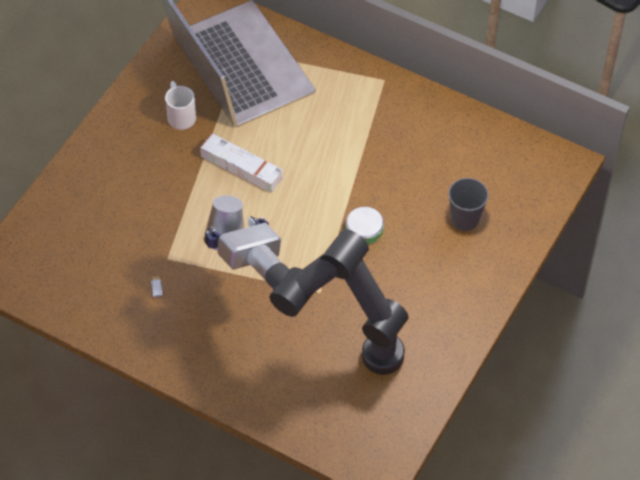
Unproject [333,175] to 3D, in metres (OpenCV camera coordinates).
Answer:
(0.031, -0.148, 4.249)

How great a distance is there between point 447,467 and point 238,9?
1246 mm

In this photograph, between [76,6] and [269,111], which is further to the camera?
[76,6]

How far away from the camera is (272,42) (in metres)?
4.45

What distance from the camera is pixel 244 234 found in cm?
387.5

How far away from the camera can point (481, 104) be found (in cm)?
436.8

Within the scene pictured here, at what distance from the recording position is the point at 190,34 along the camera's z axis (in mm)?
4224

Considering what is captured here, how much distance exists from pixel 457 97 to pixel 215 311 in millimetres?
815

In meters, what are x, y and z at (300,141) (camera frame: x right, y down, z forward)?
(-0.045, -0.229, 4.302)

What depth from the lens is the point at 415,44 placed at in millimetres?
4427

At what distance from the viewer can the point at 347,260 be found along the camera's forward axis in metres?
3.71

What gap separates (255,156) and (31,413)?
3.189ft

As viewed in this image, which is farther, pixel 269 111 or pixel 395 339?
pixel 269 111

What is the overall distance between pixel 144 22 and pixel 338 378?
5.947 ft

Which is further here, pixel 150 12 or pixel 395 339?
pixel 150 12

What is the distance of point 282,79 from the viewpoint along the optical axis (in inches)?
172.79

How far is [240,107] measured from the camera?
4.34 meters
